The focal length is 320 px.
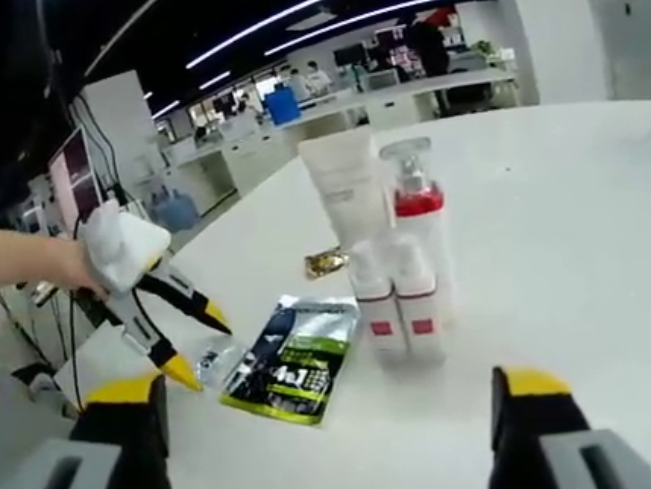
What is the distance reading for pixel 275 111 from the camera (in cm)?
286.4

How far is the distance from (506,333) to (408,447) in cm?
12.6

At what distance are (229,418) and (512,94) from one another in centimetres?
276.3

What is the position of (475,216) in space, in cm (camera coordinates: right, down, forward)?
(20.9, -3.8, 40.7)

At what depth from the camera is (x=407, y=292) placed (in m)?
0.21

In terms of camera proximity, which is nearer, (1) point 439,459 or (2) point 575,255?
(1) point 439,459

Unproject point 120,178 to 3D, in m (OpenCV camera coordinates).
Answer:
(-2.803, -0.877, 3.639)

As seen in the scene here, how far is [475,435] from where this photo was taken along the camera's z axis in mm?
171

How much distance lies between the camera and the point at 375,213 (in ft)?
0.78

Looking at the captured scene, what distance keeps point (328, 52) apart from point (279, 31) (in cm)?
99.4

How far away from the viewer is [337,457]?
19.4 centimetres

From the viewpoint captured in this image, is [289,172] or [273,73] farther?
[273,73]

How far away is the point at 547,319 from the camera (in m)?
0.22

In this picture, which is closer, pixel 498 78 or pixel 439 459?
pixel 439 459

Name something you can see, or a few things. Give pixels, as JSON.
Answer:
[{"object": "clear pump bottle", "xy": [419, 213]}]

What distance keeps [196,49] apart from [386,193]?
5526 mm

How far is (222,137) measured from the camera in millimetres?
3281

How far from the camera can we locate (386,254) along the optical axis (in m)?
0.21
